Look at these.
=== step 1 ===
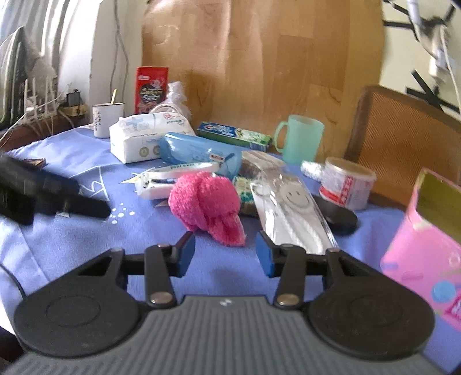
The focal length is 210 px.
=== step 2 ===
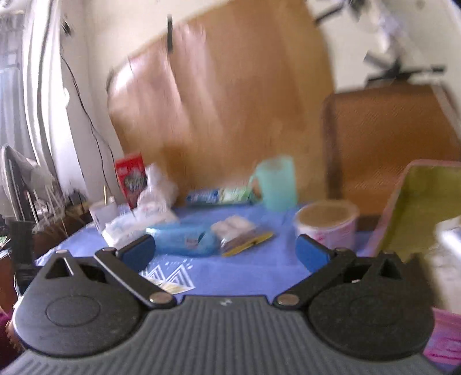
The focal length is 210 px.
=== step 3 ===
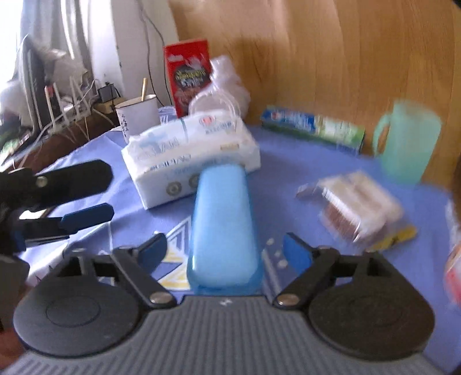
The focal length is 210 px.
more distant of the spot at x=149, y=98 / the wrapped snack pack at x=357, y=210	The spot at x=149, y=98.
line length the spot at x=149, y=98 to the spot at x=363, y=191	39.9 cm.
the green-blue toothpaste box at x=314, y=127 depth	34.8 cm.
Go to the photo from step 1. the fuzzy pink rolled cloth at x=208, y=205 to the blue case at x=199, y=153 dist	16.3 cm.
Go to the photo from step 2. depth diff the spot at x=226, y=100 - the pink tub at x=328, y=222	28.0 cm.
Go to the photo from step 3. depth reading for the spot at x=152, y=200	23.2 cm.
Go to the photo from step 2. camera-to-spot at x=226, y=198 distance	55.6 cm.
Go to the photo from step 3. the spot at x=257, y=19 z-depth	36.1 cm.
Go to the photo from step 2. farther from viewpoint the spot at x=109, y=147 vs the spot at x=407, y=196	The spot at x=109, y=147.
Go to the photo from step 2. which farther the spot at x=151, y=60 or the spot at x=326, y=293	The spot at x=151, y=60.
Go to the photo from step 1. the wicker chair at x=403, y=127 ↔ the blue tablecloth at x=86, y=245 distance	60.6 cm.
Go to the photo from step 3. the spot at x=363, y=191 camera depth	18.2 cm.
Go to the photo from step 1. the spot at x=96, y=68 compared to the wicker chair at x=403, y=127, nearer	The wicker chair at x=403, y=127.
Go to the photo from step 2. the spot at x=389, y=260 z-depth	6.6 cm.
